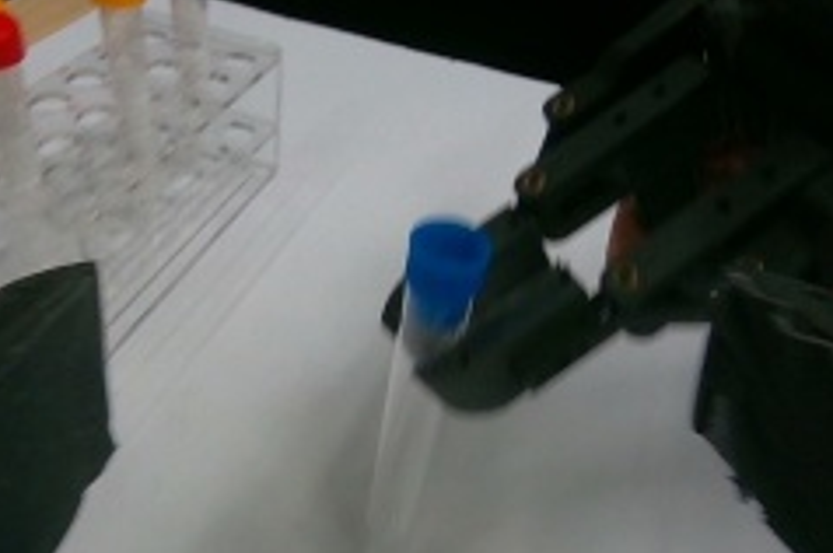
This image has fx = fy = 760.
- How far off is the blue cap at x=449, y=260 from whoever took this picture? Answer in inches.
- 6.0 inches
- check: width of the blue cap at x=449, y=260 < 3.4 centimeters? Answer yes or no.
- Yes
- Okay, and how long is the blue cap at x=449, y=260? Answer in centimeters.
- 2.2 centimeters
